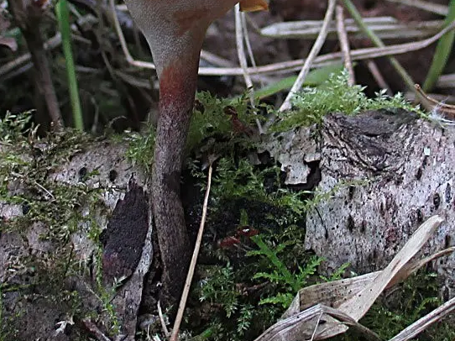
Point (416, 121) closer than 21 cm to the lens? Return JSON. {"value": true}
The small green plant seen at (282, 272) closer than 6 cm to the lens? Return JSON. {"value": false}
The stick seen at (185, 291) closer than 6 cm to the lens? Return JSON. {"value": false}
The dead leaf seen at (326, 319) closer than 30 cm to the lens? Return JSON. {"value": true}
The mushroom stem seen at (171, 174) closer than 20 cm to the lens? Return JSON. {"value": true}
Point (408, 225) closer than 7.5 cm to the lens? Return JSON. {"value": false}
